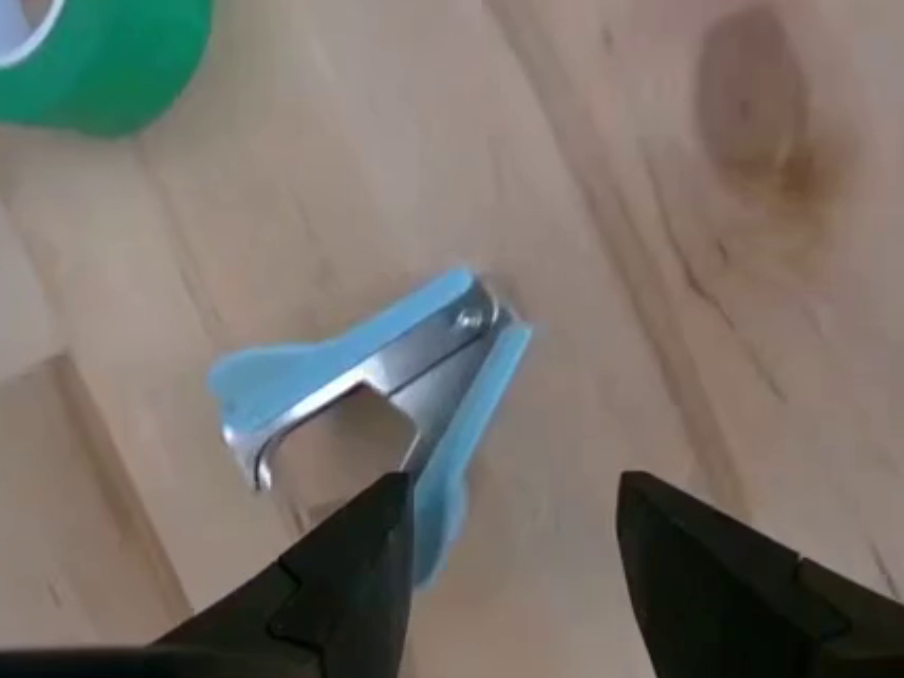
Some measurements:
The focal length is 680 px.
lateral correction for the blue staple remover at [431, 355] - left
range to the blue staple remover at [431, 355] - 124 mm
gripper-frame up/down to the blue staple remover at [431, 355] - 16 mm up
